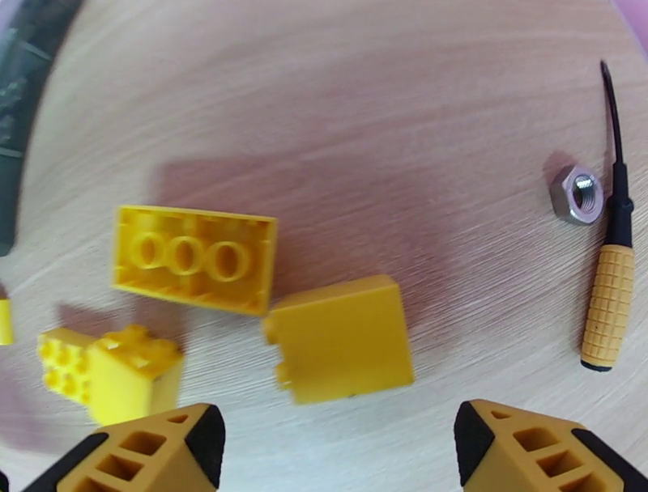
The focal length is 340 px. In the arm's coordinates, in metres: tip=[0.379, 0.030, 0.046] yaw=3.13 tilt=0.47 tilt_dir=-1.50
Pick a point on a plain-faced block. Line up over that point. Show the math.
Plain-faced block: pixel (343, 343)
Going straight down, the gripper lands at: (345, 377)
Error right in the image ≈ 0.001 m
Error up in the image ≈ 0.023 m
Image right, in the arm's axes = (cos(yaw), sin(yaw)) = (cos(3.13), sin(3.13)) = (-1.000, 0.012)
Image up, in the arm's axes = (-sin(yaw), cos(yaw)) = (-0.012, -1.000)
Move = error right × image right + error up × image up = 0.001 × (-1.000, 0.012) + 0.023 × (-0.012, -1.000) = (-0.001, -0.023) m
Target = tip + move = (0.379, 0.030) + (-0.001, -0.023) = (0.378, 0.007) m
Distance to move = √((-0.001)² + (-0.023)²) = 0.023 m
Lined up already (within 0.02 m)? 0.023 ≥ 0.02, so no
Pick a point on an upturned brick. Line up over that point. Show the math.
Upturned brick: pixel (192, 259)
Going straight down, the gripper lands at: (345, 377)
Error right in the image ≈ -0.052 m
Error up in the image ≈ 0.048 m
Image right, in the arm's axes = (cos(yaw), sin(yaw)) = (cos(3.13), sin(3.13)) = (-1.000, 0.012)
Image up, in the arm's axes = (-sin(yaw), cos(yaw)) = (-0.012, -1.000)
Move = error right × image right + error up × image up = -0.052 × (-1.000, 0.012) + 0.048 × (-0.012, -1.000) = (0.051, -0.049) m
Target = tip + move = (0.379, 0.030) + (0.051, -0.049) = (0.430, -0.019) m
Distance to move = √(0.051² + (-0.049)²) = 0.071 m
Lined up already (within 0.02 m)? 0.071 ≥ 0.02, so no
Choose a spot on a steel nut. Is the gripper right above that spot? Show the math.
Steel nut: pixel (577, 193)
Going straight down, the gripper lands at: (345, 377)
Error right in the image ≈ 0.103 m
Error up in the image ≈ 0.074 m
Image right, in the arm's axes = (cos(yaw), sin(yaw)) = (cos(3.13), sin(3.13)) = (-1.000, 0.012)
Image up, in the arm's axes = (-sin(yaw), cos(yaw)) = (-0.012, -1.000)
Move = error right × image right + error up × image up = 0.103 × (-1.000, 0.012) + 0.074 × (-0.012, -1.000) = (-0.104, -0.073) m
Target = tip + move = (0.379, 0.030) + (-0.104, -0.073) = (0.275, -0.043) m
Distance to move = √((-0.104)² + (-0.073)²) = 0.127 m
Lined up (within 0.02 m)? 0.127 ≥ 0.02, so no
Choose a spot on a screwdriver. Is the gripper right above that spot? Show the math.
Screwdriver: pixel (609, 290)
Going straight down, the gripper lands at: (345, 377)
Error right in the image ≈ 0.115 m
Error up in the image ≈ 0.032 m
Image right, in the arm's axes = (cos(yaw), sin(yaw)) = (cos(3.13), sin(3.13)) = (-1.000, 0.012)
Image up, in the arm's axes = (-sin(yaw), cos(yaw)) = (-0.012, -1.000)
Move = error right × image right + error up × image up = 0.115 × (-1.000, 0.012) + 0.032 × (-0.012, -1.000) = (-0.115, -0.031) m
Target = tip + move = (0.379, 0.030) + (-0.115, -0.031) = (0.264, -0.001) m
Distance to move = √((-0.115)² + (-0.031)²) = 0.119 m
Lined up (within 0.02 m)? 0.119 ≥ 0.02, so no
